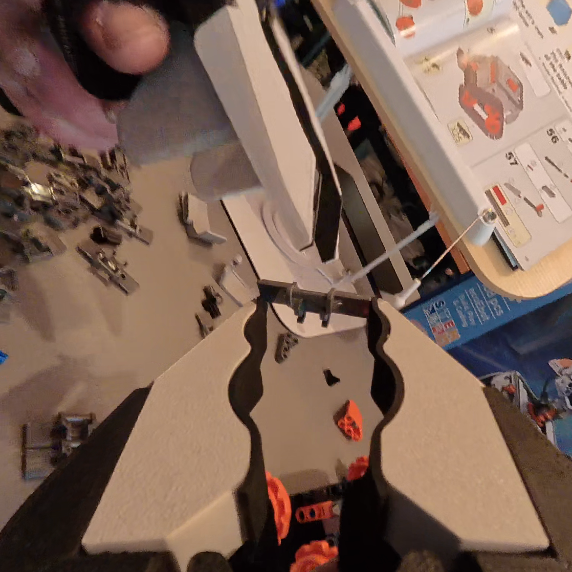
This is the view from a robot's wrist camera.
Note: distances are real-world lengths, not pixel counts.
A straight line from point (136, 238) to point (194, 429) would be 9.2 inches long.
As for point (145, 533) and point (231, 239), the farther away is point (231, 239).
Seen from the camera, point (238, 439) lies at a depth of 3.0 inches.
